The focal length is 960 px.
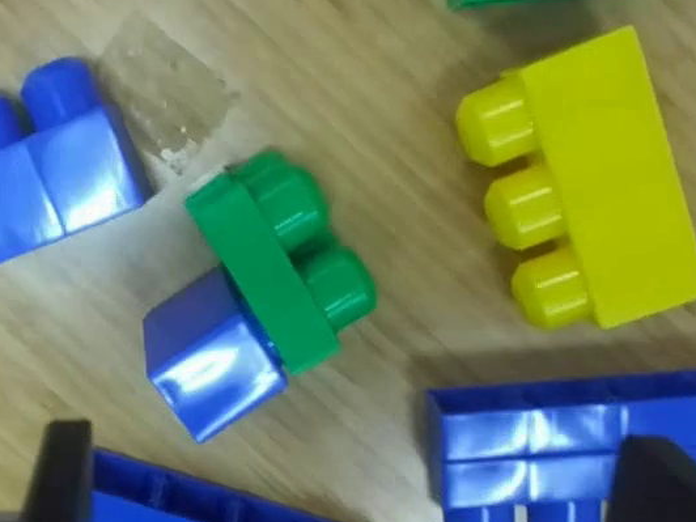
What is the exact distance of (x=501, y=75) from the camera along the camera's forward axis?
1.183ft

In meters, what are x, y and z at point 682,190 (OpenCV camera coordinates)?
(0.120, -0.025, 0.381)

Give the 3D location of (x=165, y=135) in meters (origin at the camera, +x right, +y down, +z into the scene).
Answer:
(-0.069, -0.047, 0.359)

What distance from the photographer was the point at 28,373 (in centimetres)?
37.5

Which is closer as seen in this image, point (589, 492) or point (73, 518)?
point (73, 518)

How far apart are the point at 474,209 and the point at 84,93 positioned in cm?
15.1

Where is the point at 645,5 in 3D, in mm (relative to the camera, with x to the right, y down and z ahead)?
(101, -88, 367)

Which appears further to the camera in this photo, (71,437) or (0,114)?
(0,114)

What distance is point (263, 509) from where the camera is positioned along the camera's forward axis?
390mm

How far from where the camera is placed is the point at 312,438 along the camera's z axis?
390 mm

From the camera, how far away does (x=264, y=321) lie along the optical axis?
30.4 cm

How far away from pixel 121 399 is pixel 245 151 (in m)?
0.11

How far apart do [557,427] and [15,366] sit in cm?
21.1

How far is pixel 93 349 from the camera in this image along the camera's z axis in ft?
1.23

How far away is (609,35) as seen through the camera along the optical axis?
0.34 meters

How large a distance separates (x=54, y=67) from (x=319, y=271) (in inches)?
4.55

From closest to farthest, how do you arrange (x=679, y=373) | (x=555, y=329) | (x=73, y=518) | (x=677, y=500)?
(x=73, y=518) → (x=677, y=500) → (x=555, y=329) → (x=679, y=373)

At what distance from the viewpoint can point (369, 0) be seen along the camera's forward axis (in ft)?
1.18

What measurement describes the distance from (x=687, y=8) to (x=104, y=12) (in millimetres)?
205

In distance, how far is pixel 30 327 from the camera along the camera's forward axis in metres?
0.37

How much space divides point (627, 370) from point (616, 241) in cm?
6.8

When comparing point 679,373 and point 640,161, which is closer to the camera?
point 640,161

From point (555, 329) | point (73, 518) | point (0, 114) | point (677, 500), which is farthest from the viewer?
point (555, 329)
